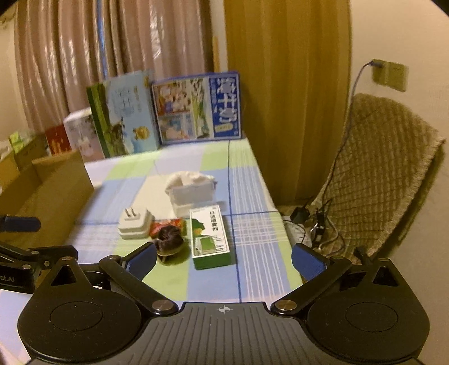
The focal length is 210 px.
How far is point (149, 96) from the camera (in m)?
0.570
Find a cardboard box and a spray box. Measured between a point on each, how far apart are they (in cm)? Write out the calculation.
Cardboard box: at (52, 190), depth ≈ 32.4 cm
Spray box: at (209, 245), depth ≈ 30.6 cm
Gap in the image plane ≈ 34.2 cm
Depth gap = 32.4 - 30.6 = 1.8 cm
Total distance = √(gap in the image plane² + depth gap²) = √(34.2² + 1.8²) = 34.2 cm
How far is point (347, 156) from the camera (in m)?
0.690
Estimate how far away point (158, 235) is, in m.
0.333
